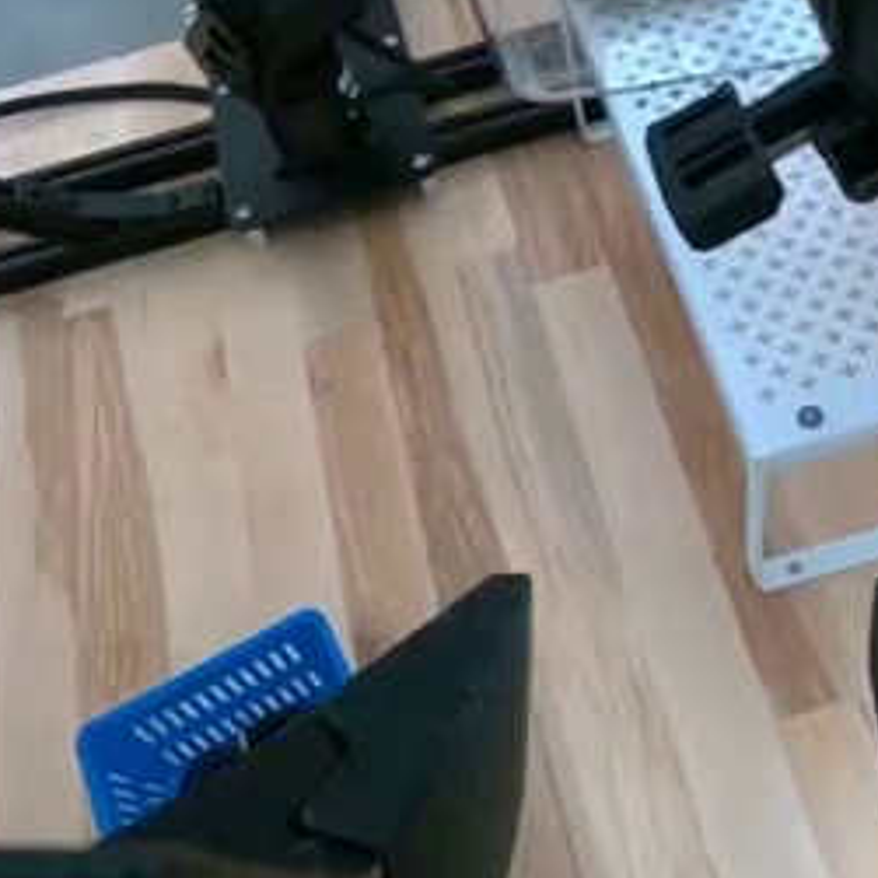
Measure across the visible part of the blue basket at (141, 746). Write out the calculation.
Physical span ≈ 11.4 cm
Edge pixels: (84, 786), (341, 651)
Apparent span = √((341 − 84)² + (786 − 651)²) = 290 px
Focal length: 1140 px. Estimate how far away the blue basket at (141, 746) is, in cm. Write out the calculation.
Depth = focal length × physical span ÷ apparent span = 1140 × 11.4 ÷ 290 = 44.8 cm
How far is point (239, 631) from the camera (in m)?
0.547
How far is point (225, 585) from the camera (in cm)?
56.1
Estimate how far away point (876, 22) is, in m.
0.295
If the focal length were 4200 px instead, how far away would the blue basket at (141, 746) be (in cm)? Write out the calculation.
Depth = focal length × physical span ÷ apparent span = 4200 × 11.4 ÷ 290 = 165.1 cm
